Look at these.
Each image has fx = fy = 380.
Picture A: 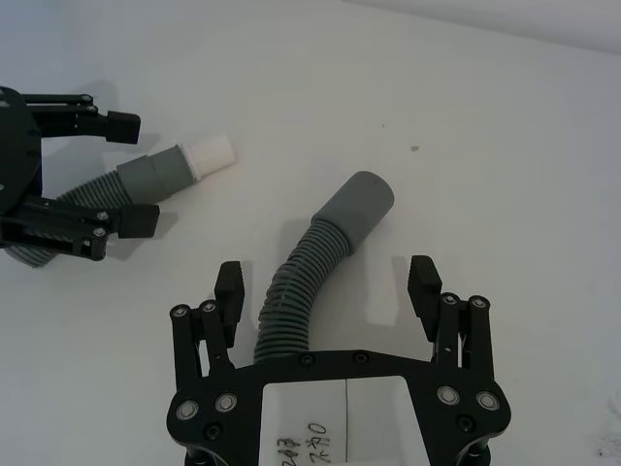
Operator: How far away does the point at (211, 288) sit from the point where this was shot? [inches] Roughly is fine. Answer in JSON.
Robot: {"result_in": 8}
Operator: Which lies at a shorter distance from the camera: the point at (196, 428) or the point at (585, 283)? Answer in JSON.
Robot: {"result": "point at (196, 428)"}
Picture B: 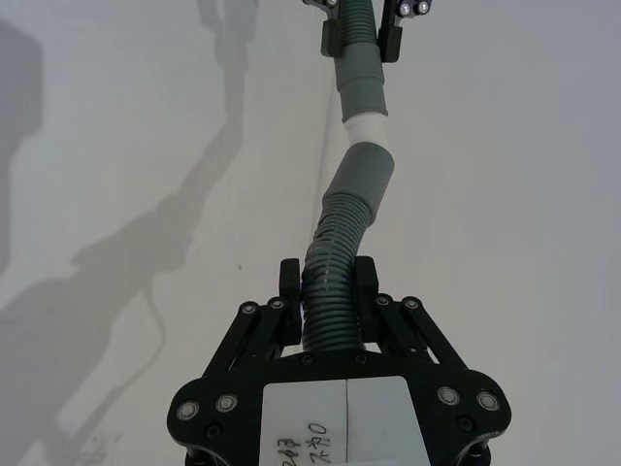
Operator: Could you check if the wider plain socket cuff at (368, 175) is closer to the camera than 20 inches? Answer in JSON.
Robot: {"result": true}
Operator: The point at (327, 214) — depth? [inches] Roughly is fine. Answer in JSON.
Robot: {"result_in": 7}
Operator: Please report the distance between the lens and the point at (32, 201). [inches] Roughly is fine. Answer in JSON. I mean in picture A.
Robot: {"result_in": 6}
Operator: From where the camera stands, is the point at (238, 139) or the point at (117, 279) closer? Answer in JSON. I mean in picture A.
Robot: {"result": "point at (117, 279)"}
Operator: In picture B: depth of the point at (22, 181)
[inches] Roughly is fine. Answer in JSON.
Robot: {"result_in": 7}
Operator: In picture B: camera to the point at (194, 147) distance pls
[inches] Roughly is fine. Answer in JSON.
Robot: {"result_in": 9}
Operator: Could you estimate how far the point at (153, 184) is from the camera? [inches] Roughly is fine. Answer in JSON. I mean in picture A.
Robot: {"result_in": 9}
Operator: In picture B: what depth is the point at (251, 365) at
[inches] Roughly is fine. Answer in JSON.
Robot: {"result_in": 5}
